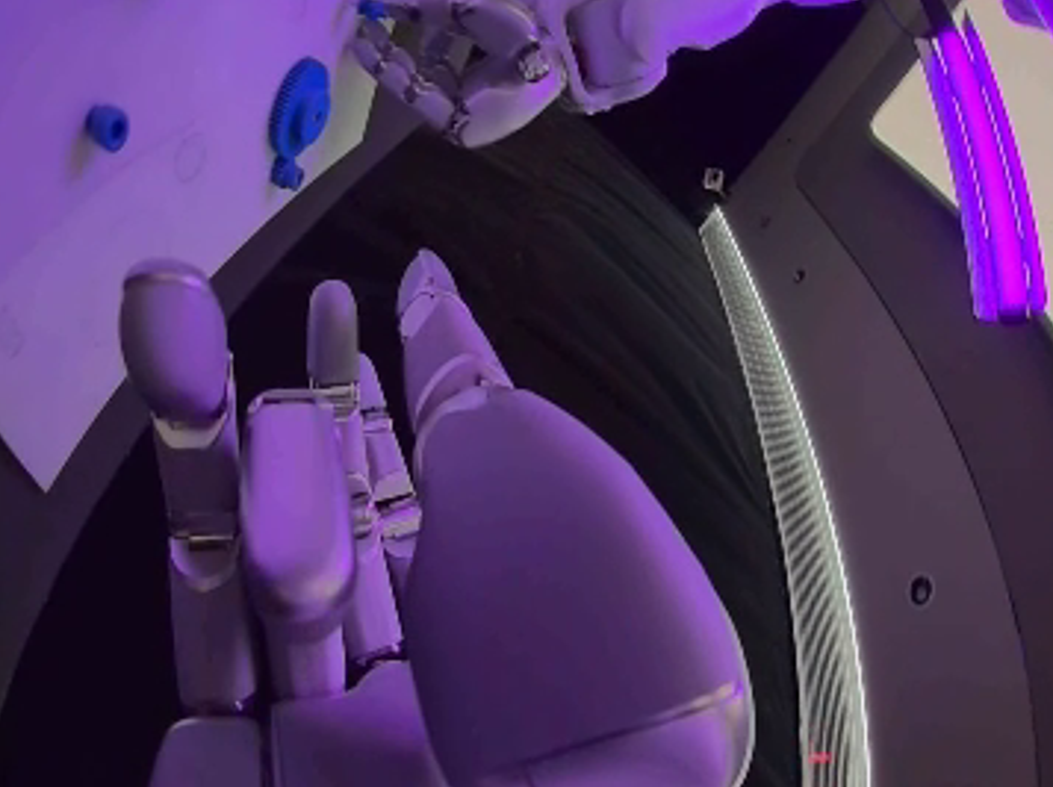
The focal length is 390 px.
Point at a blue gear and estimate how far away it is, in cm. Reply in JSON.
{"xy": [302, 107], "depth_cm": 22.3}
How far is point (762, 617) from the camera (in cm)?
112.7
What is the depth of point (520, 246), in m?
1.23
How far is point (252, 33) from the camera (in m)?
0.15
